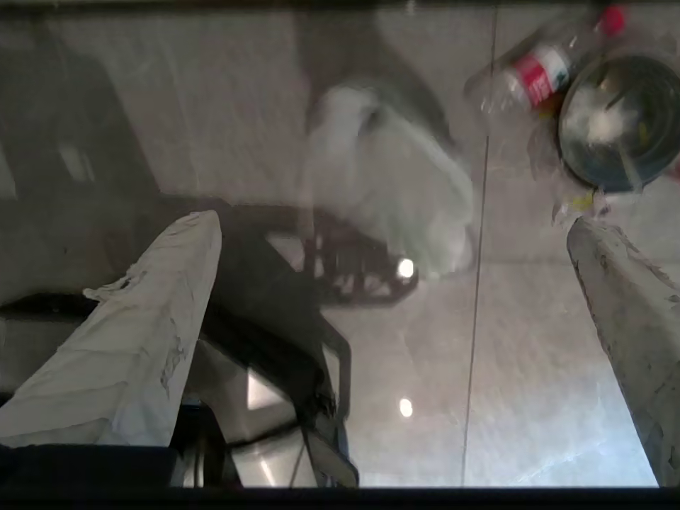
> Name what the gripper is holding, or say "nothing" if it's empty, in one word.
Nothing
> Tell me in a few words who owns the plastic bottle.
Can't tell from the photo.
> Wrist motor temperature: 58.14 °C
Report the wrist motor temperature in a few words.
It's 58.14 °C.
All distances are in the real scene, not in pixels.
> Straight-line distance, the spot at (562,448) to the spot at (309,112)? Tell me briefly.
Roughly 71 cm.
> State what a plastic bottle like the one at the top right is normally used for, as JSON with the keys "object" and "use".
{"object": "plastic bottle", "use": "holding drinks"}
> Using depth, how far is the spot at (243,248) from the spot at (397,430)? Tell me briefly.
About 41 cm apart.
